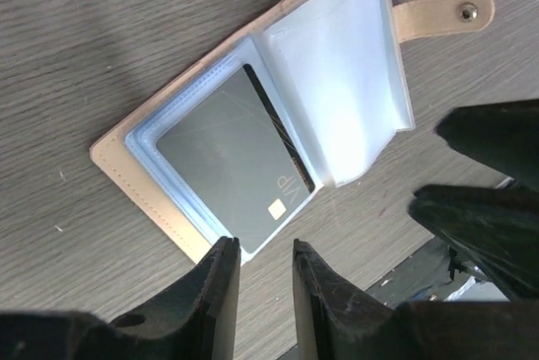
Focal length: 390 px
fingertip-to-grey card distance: 2.0 in.
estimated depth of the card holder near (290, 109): 7.3 in.
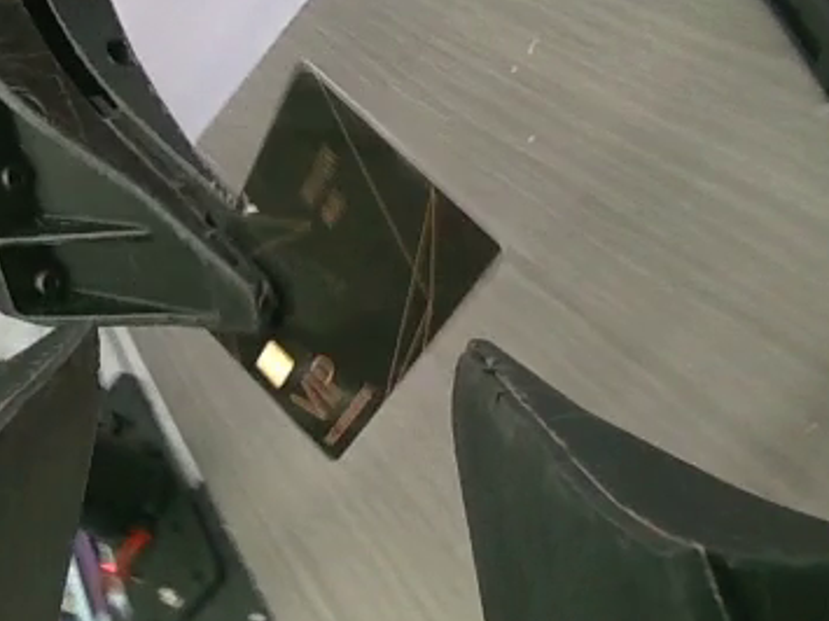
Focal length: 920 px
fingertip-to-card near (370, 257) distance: 1.9 in.
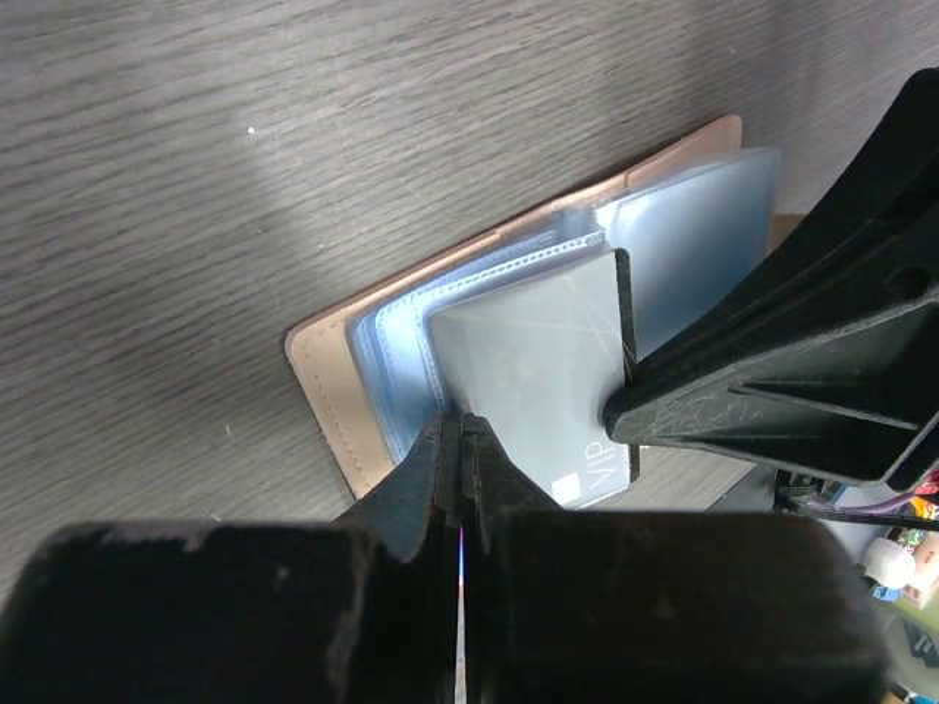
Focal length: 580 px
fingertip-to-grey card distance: 1.0 in.
